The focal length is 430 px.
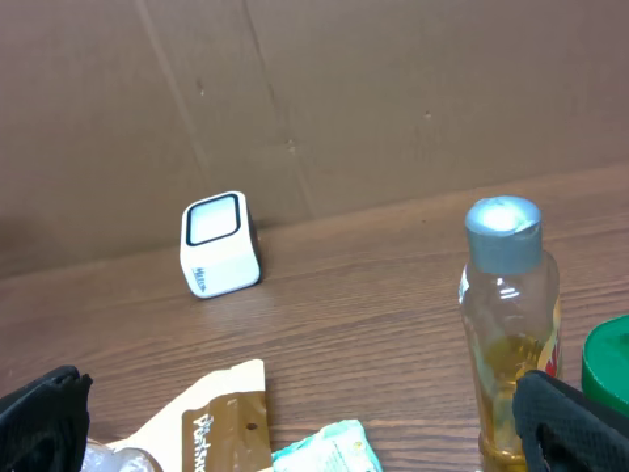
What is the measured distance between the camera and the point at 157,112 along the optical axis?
2.036ft

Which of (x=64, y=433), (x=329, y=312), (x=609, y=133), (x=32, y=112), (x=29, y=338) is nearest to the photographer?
(x=64, y=433)

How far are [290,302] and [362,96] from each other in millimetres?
286

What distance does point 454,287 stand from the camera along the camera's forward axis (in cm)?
40.7

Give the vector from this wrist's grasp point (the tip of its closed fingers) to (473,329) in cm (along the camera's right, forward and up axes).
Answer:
(7.5, 10.3, -0.9)

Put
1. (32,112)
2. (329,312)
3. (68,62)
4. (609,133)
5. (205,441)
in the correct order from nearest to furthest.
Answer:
1. (205,441)
2. (329,312)
3. (609,133)
4. (68,62)
5. (32,112)

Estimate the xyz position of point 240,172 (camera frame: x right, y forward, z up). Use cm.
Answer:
(-11.2, 64.3, 9.6)

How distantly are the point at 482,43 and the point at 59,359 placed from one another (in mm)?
625

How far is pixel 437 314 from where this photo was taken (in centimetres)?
38.2

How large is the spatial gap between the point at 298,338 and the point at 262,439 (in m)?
0.135

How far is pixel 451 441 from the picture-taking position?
10.68 inches

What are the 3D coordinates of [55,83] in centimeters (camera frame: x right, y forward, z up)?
(-38.9, 63.0, 22.9)

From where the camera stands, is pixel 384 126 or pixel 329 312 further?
pixel 384 126

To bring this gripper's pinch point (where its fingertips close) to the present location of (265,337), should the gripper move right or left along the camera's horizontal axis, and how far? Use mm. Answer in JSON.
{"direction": "left", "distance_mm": 48}

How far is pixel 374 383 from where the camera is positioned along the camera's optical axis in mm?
331

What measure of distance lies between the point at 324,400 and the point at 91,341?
1.089 ft

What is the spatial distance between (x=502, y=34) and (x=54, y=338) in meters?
0.670

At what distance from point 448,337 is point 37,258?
2.622 feet

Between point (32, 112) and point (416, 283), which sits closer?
point (416, 283)

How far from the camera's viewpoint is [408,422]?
29.2 centimetres

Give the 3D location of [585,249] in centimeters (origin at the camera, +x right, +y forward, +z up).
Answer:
(25.6, 40.1, -1.3)

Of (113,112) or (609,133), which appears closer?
(609,133)

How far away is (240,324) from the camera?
45.5 cm

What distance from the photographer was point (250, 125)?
605mm

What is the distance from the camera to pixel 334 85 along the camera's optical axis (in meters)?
0.558

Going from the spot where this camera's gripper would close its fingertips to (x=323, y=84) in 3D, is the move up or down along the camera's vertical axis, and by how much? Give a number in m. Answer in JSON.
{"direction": "up", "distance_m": 0.234}

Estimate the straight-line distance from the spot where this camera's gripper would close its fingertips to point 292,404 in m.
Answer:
0.260
